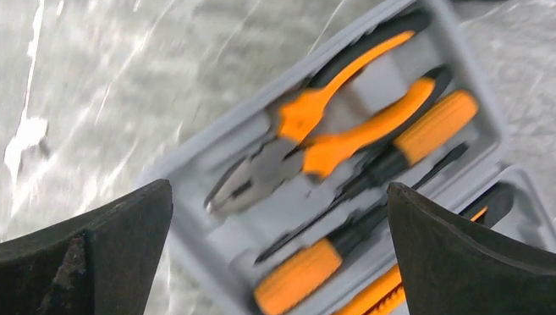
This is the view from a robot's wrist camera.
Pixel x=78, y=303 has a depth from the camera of 9.0 cm.
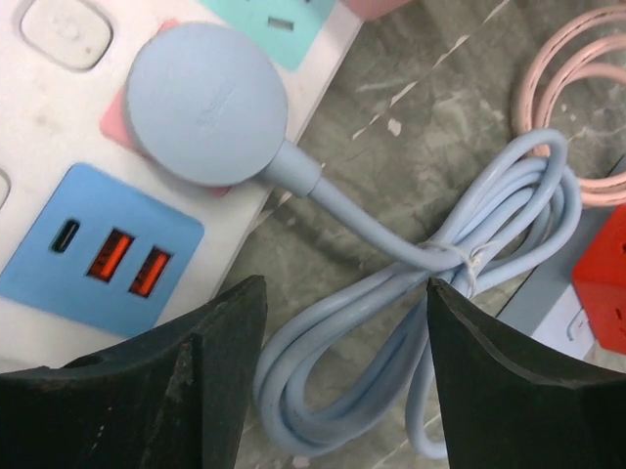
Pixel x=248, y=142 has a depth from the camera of 10.4 cm.
